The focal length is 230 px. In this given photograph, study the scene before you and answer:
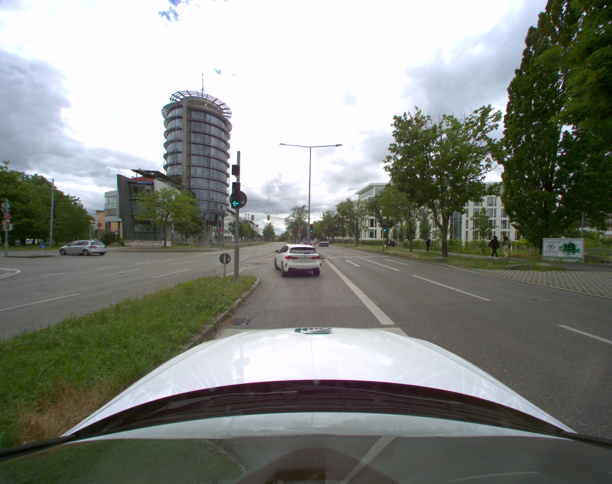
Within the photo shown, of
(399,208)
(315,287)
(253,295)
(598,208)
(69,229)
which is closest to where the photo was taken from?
(253,295)

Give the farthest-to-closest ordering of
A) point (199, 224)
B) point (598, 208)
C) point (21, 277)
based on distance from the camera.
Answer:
point (199, 224) → point (598, 208) → point (21, 277)

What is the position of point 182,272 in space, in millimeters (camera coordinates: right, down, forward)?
(-6819, 1668, 12241)

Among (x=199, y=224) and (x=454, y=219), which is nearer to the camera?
(x=199, y=224)

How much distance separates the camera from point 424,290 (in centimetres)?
715

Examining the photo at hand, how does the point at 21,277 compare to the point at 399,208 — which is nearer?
the point at 21,277

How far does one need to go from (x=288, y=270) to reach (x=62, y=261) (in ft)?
70.1

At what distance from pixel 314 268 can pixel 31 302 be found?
869cm

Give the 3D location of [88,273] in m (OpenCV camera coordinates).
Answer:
(-11.99, 1.76, 12.39)

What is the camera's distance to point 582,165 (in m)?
14.0

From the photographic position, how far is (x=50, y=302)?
6.19 metres

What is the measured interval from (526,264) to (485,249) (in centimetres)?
1048

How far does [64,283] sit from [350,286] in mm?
11438

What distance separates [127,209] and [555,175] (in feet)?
216

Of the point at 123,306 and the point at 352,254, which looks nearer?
the point at 123,306

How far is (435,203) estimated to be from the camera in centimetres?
2143

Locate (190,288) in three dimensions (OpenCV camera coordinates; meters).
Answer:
(-3.10, 1.22, 5.93)

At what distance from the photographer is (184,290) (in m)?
5.84

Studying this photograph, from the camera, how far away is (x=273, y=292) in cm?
735

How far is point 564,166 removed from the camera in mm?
14843

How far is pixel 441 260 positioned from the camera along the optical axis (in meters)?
14.6

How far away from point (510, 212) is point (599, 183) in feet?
14.5

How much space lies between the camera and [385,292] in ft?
23.3
